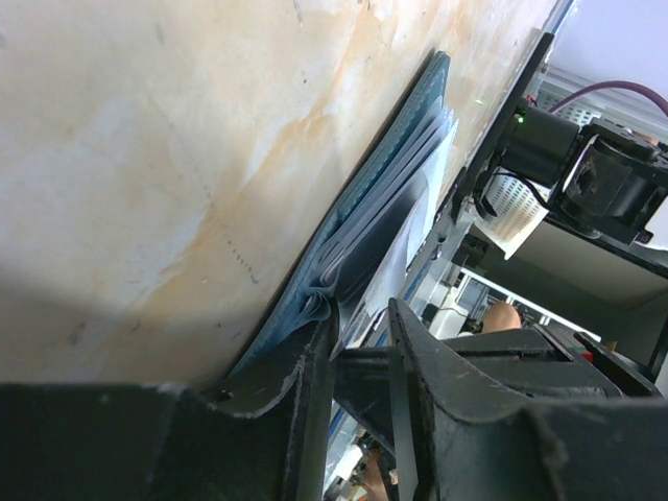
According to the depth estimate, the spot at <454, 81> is 6.7 inches from the camera.
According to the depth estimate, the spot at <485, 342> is 6.4 inches from the camera.
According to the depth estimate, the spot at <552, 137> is 15.1 inches from the camera.
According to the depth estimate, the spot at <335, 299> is 5.2 inches from the camera.
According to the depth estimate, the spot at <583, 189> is 14.5 inches from the camera.
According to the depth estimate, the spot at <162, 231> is 2.3 inches from the camera.
